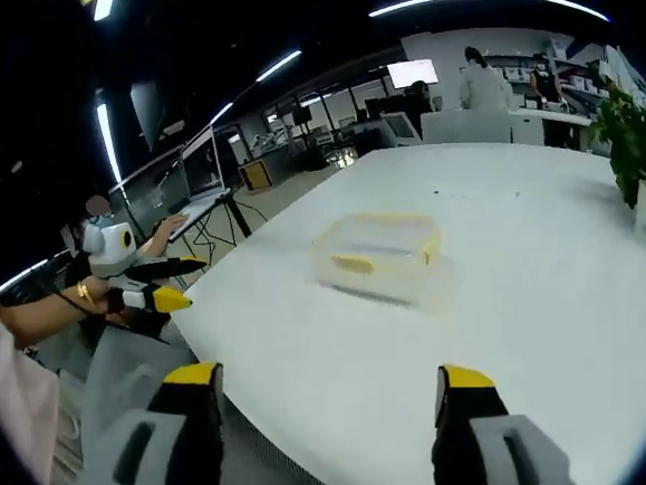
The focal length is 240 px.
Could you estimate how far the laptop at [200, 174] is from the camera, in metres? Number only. 0.781
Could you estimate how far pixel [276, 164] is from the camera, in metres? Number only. 4.791
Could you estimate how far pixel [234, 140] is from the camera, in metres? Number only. 5.349
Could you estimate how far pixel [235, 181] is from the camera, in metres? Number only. 5.618
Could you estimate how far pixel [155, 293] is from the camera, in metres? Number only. 0.232
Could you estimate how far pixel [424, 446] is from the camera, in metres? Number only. 0.132
